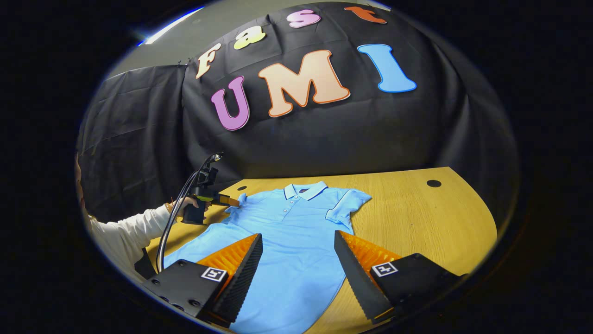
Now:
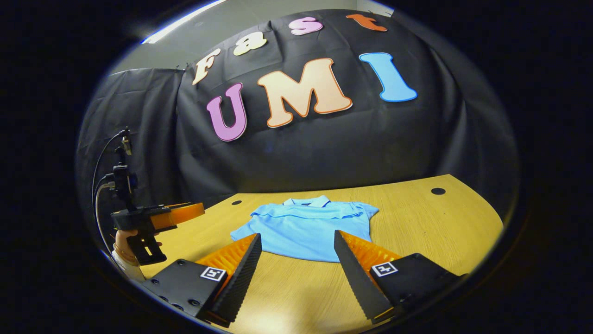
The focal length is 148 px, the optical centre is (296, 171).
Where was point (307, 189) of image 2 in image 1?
[308, 175]
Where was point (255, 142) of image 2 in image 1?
[257, 131]
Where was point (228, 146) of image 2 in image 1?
[233, 135]
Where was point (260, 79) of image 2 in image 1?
[261, 71]
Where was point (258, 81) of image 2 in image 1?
[259, 74]
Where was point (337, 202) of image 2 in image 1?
[335, 188]
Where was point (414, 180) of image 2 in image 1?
[411, 170]
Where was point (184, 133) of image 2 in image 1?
[190, 124]
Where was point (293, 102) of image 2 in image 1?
[292, 93]
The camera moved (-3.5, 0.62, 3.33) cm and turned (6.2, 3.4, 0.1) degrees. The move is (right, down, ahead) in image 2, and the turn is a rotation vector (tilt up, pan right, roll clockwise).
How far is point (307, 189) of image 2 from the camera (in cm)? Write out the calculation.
In image 1: (308, 175)
Lens distortion: small
Corrected for the turn = (308, 175) rotated by (-6.2, -3.4, -0.1) degrees = (299, 191)
Disparity in x = 299 - 307 = -8 px, too small to triangulate
Depth by eye: about 66.7 cm
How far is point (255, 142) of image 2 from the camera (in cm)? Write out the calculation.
In image 1: (257, 131)
Lens distortion: too large to triangulate
Depth by eye: about 65.2 cm
